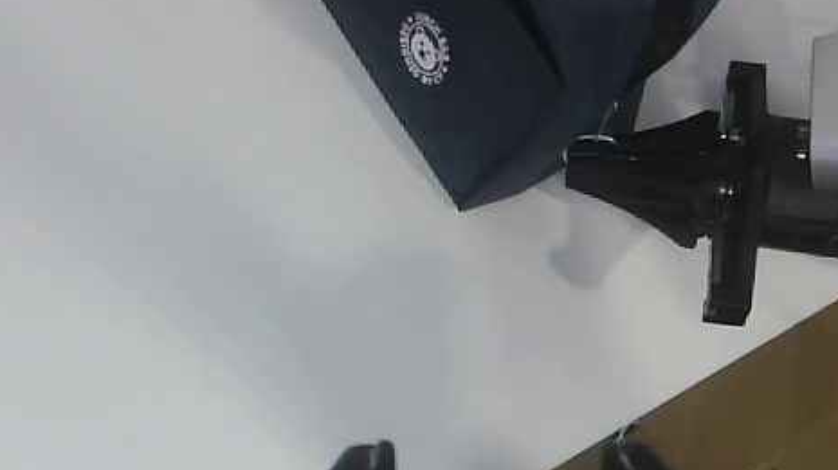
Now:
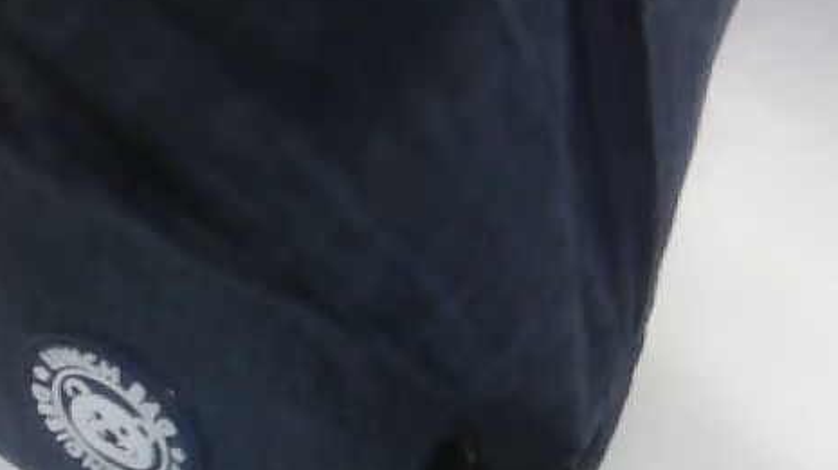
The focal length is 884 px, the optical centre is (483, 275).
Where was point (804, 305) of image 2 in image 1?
hidden
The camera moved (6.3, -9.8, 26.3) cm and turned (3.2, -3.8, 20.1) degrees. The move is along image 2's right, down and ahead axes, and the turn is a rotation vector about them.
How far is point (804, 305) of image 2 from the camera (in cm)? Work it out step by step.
Same point in image 1: hidden, so can't triangulate
Depth by eye ≈ 26.4 cm
